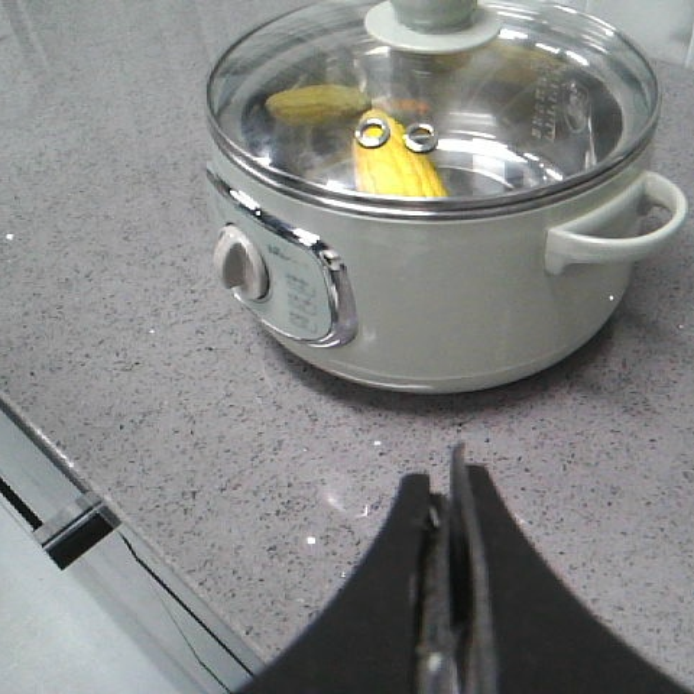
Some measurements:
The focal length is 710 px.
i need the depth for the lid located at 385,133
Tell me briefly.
Close to 35.1 centimeters.
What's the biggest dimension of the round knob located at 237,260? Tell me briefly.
3.8 centimeters, roughly.
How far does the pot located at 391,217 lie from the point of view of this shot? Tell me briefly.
Around 30.2 centimeters.
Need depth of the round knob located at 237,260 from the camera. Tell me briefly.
It's roughly 35.1 centimeters from the lens.
